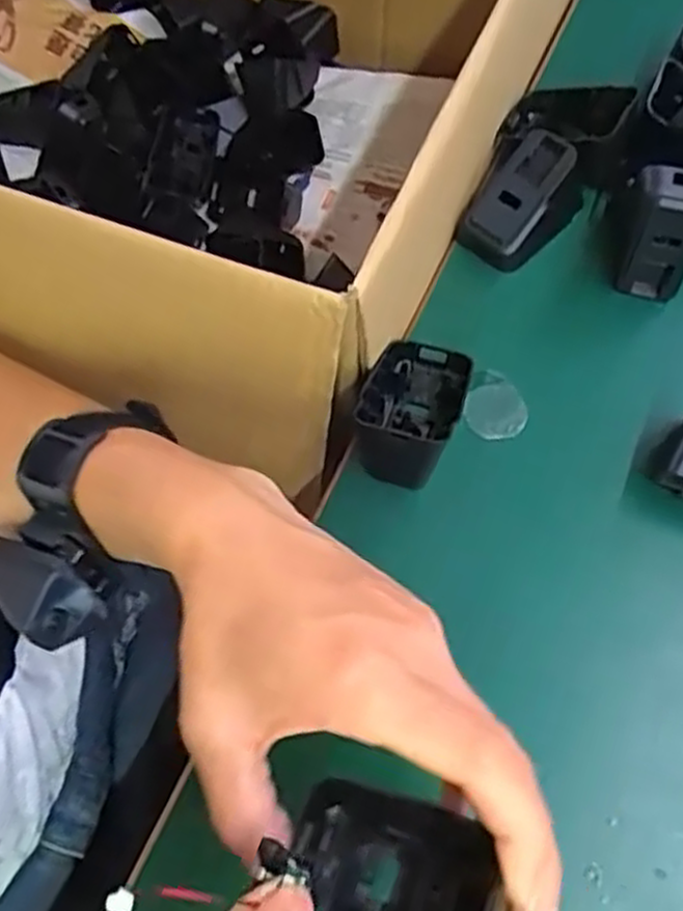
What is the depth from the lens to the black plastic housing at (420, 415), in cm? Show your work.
Opposite edges: (427, 344), (387, 483)
True span across the line of sight ~ 6.8 cm
Span in pixels = sqrt((427 - 387)**2 + (483 - 344)**2) = 145 px
Focal length ~ 790 px
Depth = focal length * true span / span in pixels = 790 * 6.8 / 145 = 37.0 cm
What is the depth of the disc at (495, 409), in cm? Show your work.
Opposite edges: (492, 369), (492, 441)
True span across the line of sight ~ 3.5 cm
Span in pixels = 441 - 369 = 72 px
Depth = focal length * true span / span in pixels = 790 * 3.5 / 72 = 38.4 cm
